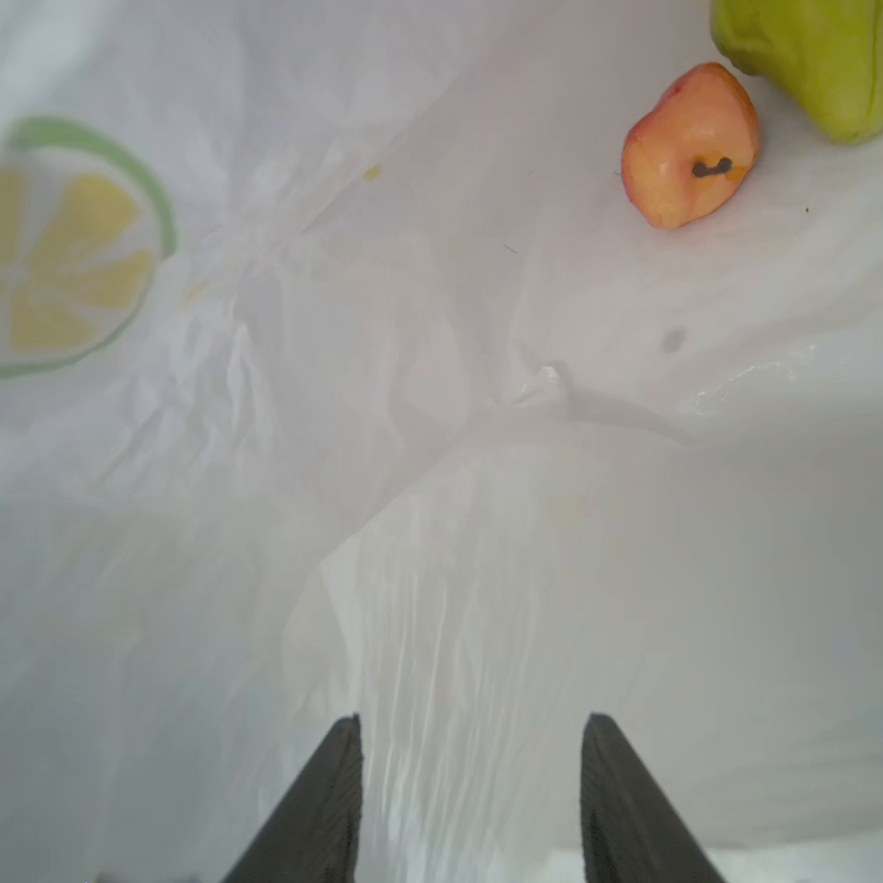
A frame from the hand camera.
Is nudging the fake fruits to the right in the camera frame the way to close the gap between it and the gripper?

no

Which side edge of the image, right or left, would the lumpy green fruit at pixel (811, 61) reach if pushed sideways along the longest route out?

left

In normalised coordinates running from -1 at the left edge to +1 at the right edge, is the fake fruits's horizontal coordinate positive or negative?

positive

